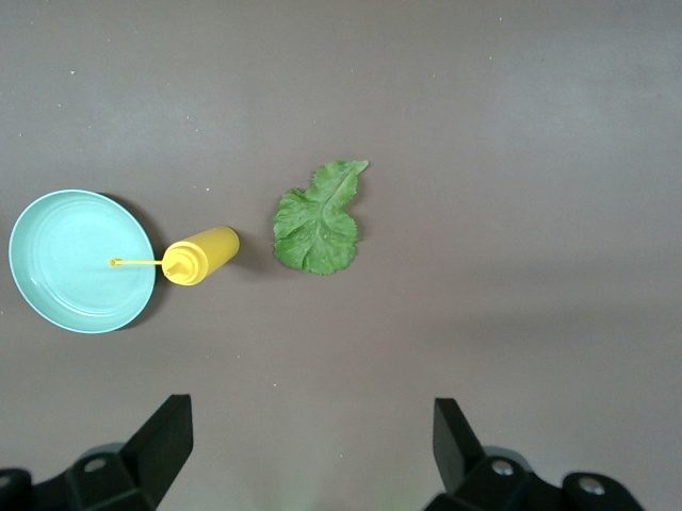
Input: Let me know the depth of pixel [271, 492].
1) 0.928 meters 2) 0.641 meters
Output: 2
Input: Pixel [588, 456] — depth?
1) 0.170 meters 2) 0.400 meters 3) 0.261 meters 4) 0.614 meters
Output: 4
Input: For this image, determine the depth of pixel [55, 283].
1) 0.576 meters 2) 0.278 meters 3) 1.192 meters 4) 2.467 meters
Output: 1
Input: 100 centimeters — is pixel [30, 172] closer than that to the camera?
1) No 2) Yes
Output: 2
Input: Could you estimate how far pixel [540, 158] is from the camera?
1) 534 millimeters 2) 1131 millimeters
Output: 1
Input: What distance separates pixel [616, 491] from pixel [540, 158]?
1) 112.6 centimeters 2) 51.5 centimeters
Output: 2
